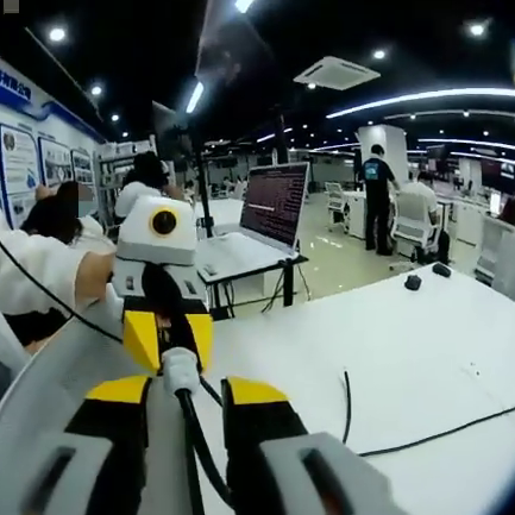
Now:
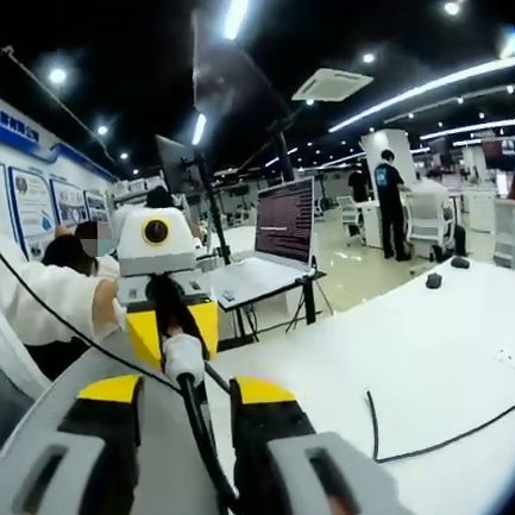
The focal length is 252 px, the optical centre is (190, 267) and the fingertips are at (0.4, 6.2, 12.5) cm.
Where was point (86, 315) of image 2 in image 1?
[69, 286]
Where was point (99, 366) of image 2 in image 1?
[81, 340]
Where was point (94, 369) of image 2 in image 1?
[76, 342]
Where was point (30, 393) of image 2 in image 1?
[7, 362]
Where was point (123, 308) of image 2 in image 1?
[119, 299]
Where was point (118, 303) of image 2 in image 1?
[114, 291]
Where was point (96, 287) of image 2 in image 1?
[82, 259]
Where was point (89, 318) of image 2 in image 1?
[72, 288]
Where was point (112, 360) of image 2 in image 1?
[92, 331]
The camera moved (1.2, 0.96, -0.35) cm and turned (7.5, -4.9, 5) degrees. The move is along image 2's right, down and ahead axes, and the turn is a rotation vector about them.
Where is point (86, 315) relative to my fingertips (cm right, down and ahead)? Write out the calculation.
In image 1: (69, 286)
Lens distortion: too large to triangulate
Estimated depth ≈ 31.4 cm
Right of the camera ≈ -14.0 cm
Down from the camera ≈ 6.5 cm
Offset = (right, down, depth) - fingertips = (-14.0, 6.5, 31.4) - (0.4, 6.2, 12.5) = (-14.4, 0.3, 18.9) cm
Would closing now pinch that exact spot? no
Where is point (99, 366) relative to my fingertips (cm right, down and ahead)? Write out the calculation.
In image 1: (81, 340)
Lens distortion: too large to triangulate
Estimated depth ≈ 28.4 cm
Right of the camera ≈ -11.4 cm
Down from the camera ≈ 12.4 cm
Offset = (right, down, depth) - fingertips = (-11.4, 12.4, 28.4) - (0.4, 6.2, 12.5) = (-11.8, 6.2, 15.9) cm
Would closing now pinch that exact spot? no
